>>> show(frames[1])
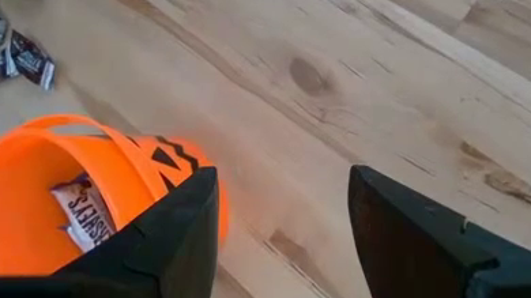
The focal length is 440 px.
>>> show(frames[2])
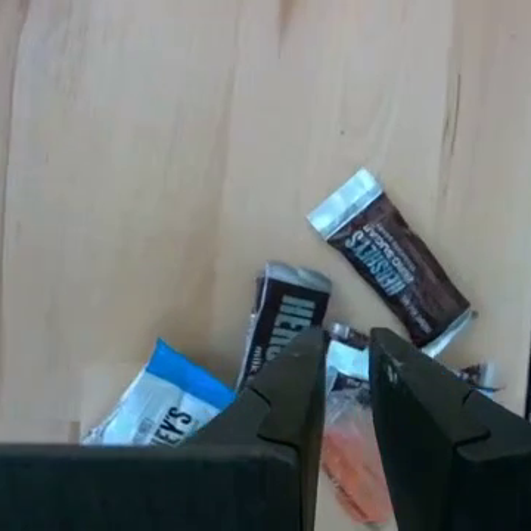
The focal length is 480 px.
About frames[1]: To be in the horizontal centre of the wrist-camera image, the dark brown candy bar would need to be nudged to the right.
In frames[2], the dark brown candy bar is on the right.
